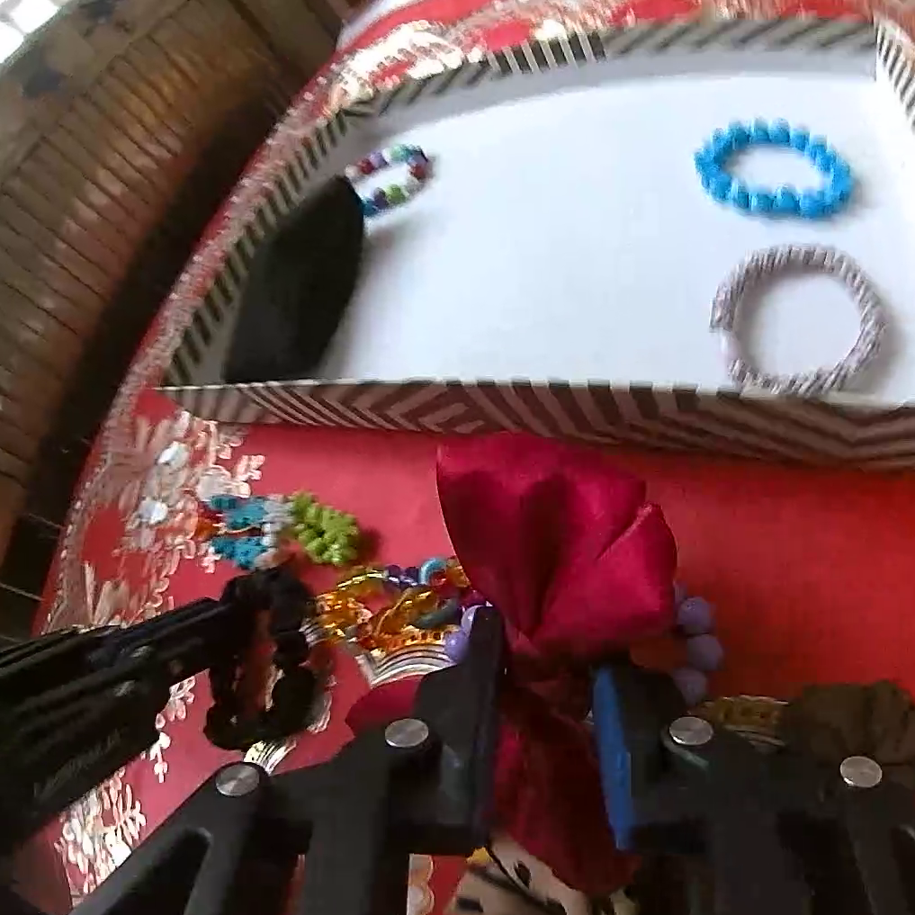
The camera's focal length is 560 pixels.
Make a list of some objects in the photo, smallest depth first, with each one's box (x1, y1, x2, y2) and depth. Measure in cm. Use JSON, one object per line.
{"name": "multicolored beaded bracelet", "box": [313, 557, 484, 659], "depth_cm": 16.4}
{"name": "blue beaded bracelet", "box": [695, 120, 854, 219], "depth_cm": 17.9}
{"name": "multicolored beaded bracelet", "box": [194, 491, 361, 570], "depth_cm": 20.4}
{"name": "black fabric pouch", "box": [224, 176, 365, 383], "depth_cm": 21.7}
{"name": "multicolored beaded bracelet", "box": [345, 144, 432, 218], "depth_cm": 26.4}

